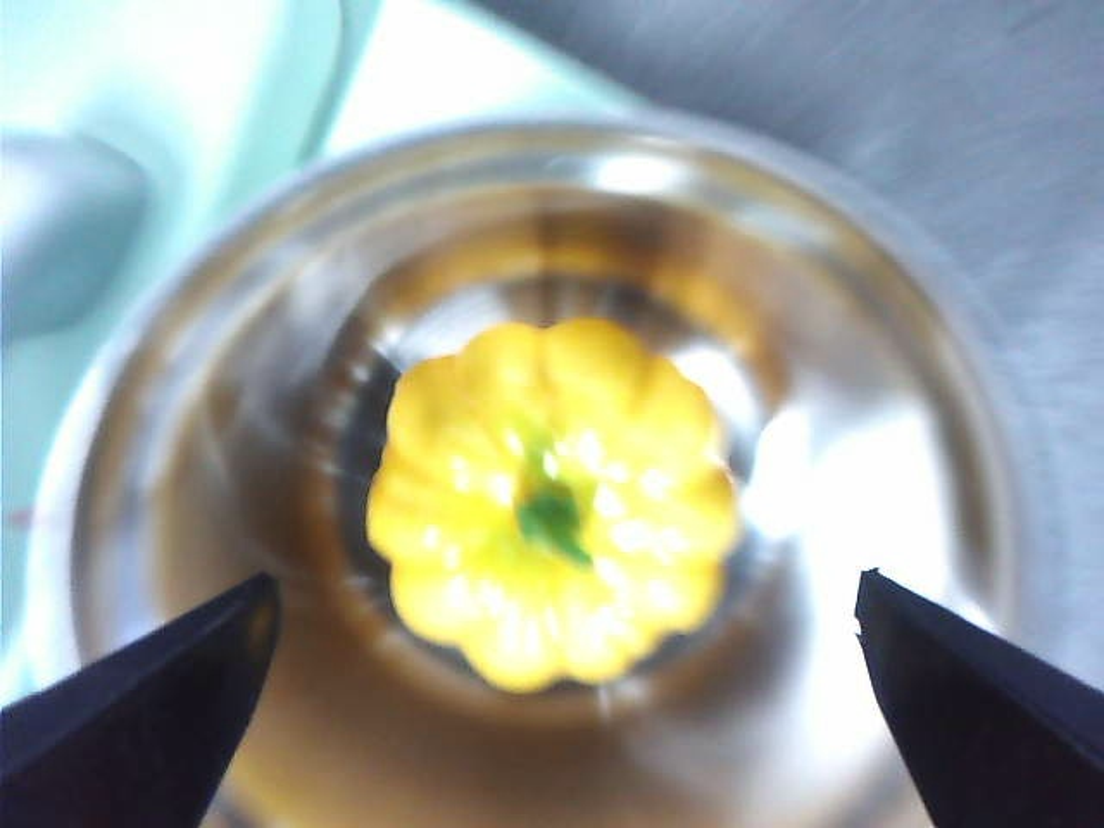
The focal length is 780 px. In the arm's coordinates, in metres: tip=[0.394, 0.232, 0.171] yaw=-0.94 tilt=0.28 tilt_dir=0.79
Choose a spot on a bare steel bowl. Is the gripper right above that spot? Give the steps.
Bare steel bowl: pixel (216, 456)
Where the gripper would land: (576, 551)
Offset right in the picture ~ -0.066 m
Offset up in the picture ~ 0.018 m
Picture right, in the arm's axes = (cos(yaw), sin(yaw)) = (cos(-0.94), sin(-0.94)) = (0.590, -0.808)
Picture up, in the arm's axes = (-sin(yaw), cos(yaw)) = (0.808, 0.590)
Move = offset right * picture right + offset up * picture up = -0.066 * (0.590, -0.808) + 0.018 * (0.808, 0.590) = (-0.024, 0.064) m
Target = tip + move = (0.394, 0.232) + (-0.024, 0.064) = (0.370, 0.296) m
Length of the move = sqrt((-0.024)**2 + 0.064**2) = 0.068 m
Lined up (within 0.02 m)? 0.068 >= 0.02, so no
